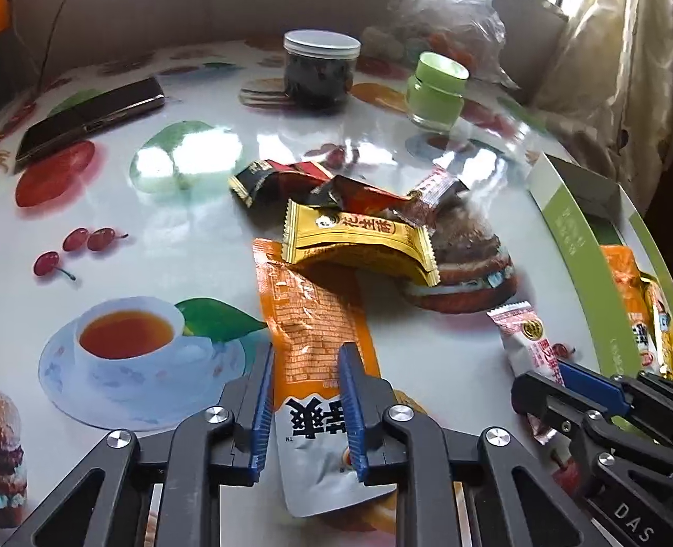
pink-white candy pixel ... [523, 344]
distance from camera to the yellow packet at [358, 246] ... 15.2 centimeters
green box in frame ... Yes
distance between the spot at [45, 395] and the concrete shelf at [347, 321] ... Not visible
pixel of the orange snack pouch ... [314, 332]
